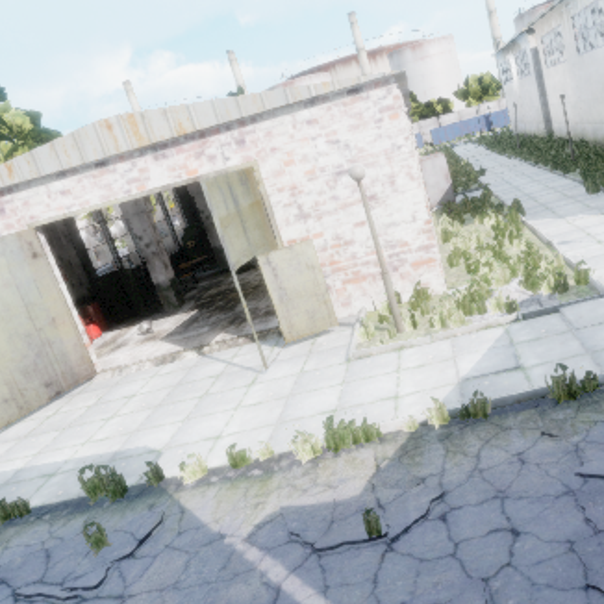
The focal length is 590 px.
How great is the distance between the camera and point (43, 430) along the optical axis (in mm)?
13202

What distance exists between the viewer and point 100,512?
29.0ft

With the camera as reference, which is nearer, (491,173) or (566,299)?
(566,299)

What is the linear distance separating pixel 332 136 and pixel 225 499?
8.24 metres

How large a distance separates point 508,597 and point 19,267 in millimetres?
13100

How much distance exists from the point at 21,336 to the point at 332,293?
707 cm

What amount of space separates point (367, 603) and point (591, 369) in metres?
4.71

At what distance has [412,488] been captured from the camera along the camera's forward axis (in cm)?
679

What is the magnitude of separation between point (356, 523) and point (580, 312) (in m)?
5.87

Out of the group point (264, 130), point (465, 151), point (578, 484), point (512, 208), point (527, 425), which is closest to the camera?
point (578, 484)

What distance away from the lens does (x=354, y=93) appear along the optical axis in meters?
12.7

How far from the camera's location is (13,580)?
7.84m

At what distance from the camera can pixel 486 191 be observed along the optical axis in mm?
24697

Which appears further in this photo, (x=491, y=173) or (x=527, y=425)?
(x=491, y=173)

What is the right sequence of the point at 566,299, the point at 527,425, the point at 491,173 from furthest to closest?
1. the point at 491,173
2. the point at 566,299
3. the point at 527,425

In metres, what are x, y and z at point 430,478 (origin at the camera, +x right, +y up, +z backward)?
(1.54, -2.07, -6.84)

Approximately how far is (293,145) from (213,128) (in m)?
1.80

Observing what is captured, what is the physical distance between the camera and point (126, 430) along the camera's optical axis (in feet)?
38.2

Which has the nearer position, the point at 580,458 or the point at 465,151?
the point at 580,458

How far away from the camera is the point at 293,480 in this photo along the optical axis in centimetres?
787

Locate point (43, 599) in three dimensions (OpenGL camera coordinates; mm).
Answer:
(-2863, -3372, -7277)

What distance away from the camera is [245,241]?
1242cm

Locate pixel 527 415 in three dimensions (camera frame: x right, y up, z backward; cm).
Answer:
(296, -148, -740)
